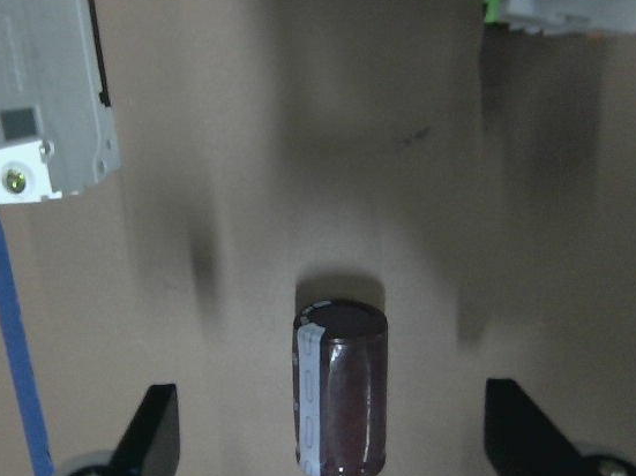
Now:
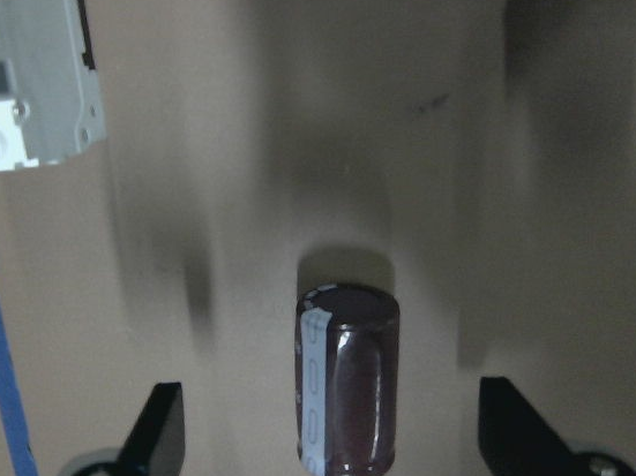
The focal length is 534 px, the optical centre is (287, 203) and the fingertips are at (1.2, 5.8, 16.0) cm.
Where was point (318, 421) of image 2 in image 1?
[313, 427]
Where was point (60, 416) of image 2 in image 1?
[77, 422]
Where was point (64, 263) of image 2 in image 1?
[82, 280]
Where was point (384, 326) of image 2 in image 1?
[374, 340]
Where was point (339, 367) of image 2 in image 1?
[332, 377]
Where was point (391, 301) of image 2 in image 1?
[381, 316]
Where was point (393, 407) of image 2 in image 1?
[383, 413]
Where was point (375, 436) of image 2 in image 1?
[367, 440]
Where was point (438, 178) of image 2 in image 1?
[422, 202]
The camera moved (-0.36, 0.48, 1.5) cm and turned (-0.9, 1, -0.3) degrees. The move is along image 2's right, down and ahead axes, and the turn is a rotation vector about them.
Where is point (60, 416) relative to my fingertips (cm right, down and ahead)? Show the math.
Match in image 1: (77, 422)
Lens distortion: small
Corrected for the turn = (77, 422) rotated by (0.9, -1, 0.3) degrees = (66, 413)
Parallax in x = 66 - 60 = 6 px, too small to triangulate
Depth by eye ~ 19.3 cm
Right of the camera = (x - centre x) * depth / focal length = (60 - 287) * 19.3 / 534 = -8.2 cm
Down from the camera = (y - centre y) * depth / focal length = (416 - 203) * 19.3 / 534 = 7.7 cm
Offset = (right, down, depth) - fingertips = (-8.2, 7.7, 19.3) - (1.2, 5.8, 16.0) = (-9.4, 1.9, 3.3) cm
Between the fingers? no
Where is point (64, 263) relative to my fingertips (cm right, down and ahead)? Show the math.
Match in image 1: (82, 280)
Lens distortion: small
Corrected for the turn = (82, 280) rotated by (0.9, -1, 0.3) degrees = (71, 271)
Parallax in y = 271 - 263 = 8 px, too small to triangulate
Depth by eye ~ 17.8 cm
Right of the camera = (x - centre x) * depth / focal length = (64 - 287) * 17.8 / 534 = -7.4 cm
Down from the camera = (y - centre y) * depth / focal length = (263 - 203) * 17.8 / 534 = 2.0 cm
Offset = (right, down, depth) - fingertips = (-7.4, 2.0, 17.8) - (1.2, 5.8, 16.0) = (-8.6, -3.8, 1.8) cm
Between the fingers? no
